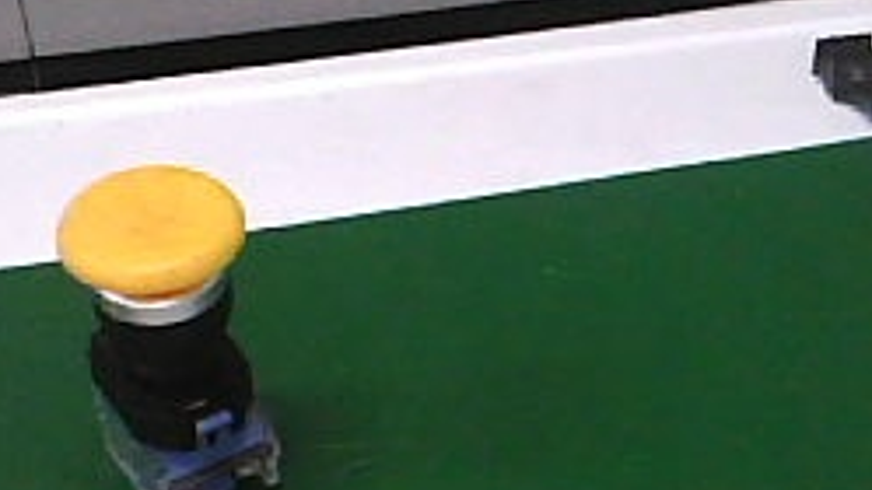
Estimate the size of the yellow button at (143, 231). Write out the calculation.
True size: about 3.5 cm
Opposite edges: (61, 231), (243, 231)
Size in the image = 243 - 61 = 182 px
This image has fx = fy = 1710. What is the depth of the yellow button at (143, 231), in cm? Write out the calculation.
Distance from the camera = focal length * true size / size in the image = 1710 * 3.5 / 182 = 32.9 cm
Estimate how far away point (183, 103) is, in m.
0.617
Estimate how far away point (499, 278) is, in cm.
44.7
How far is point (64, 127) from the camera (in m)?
0.605
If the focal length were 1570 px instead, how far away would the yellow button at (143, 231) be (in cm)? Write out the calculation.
Distance from the camera = focal length * true size / size in the image = 1570 * 3.5 / 182 = 30.2 cm
